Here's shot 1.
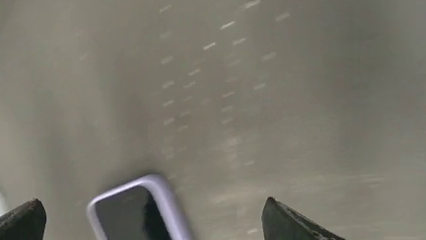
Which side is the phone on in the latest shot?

left

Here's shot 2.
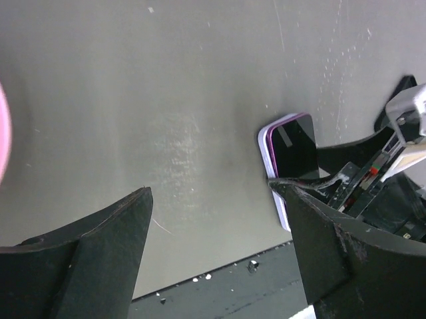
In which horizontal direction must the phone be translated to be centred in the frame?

left

